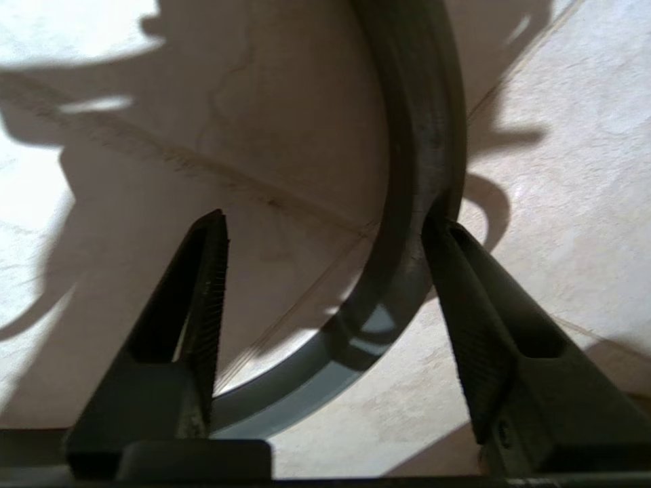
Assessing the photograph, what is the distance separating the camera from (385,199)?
138mm

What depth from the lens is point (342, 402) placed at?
0.750 feet

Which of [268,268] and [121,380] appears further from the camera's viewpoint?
[268,268]

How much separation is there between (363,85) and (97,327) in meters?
0.12

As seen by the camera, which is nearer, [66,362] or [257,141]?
[257,141]

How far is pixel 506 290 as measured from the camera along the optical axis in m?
0.10

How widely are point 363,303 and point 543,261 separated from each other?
0.09 m

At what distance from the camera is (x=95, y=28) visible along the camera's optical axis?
0.09 meters

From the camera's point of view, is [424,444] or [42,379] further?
[424,444]

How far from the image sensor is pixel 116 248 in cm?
13.2

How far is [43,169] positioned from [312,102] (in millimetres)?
72

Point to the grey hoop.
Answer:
(421,135)

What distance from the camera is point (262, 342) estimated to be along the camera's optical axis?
17.2 cm

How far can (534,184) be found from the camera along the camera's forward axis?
15.6cm

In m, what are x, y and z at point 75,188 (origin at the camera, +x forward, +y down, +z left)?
(0.115, -0.015, 0.068)

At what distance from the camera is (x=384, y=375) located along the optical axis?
0.22 metres

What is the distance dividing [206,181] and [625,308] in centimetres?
22.4

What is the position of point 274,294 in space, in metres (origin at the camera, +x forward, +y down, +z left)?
(0.162, 0.019, 0.019)
